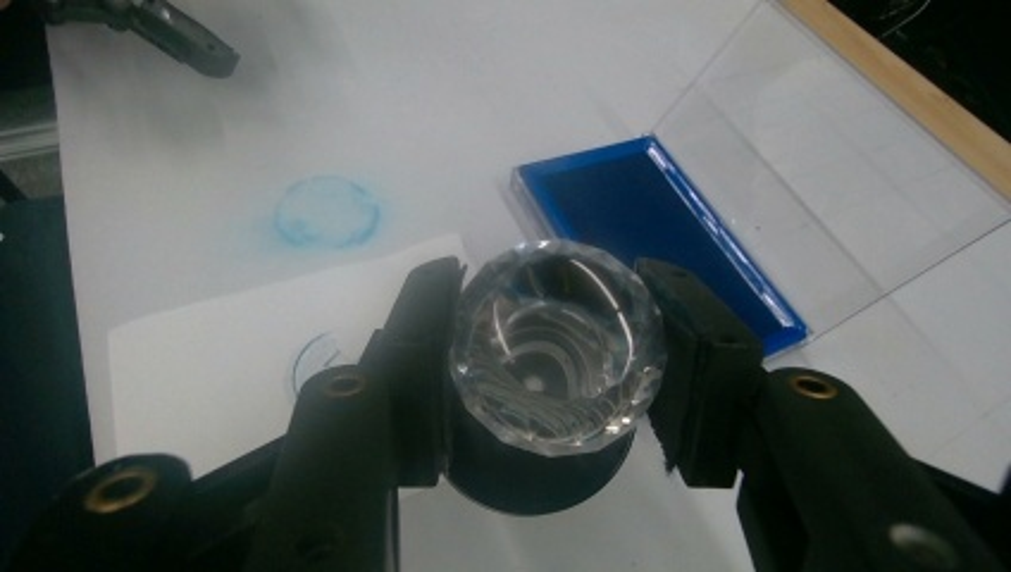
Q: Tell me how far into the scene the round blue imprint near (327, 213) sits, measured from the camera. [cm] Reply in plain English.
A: Looking through the camera, the round blue imprint near (327, 213) is about 24.9 cm away.
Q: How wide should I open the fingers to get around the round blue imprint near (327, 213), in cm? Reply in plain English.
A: Side to side, the width of the round blue imprint near (327, 213) is about 4.8 cm.
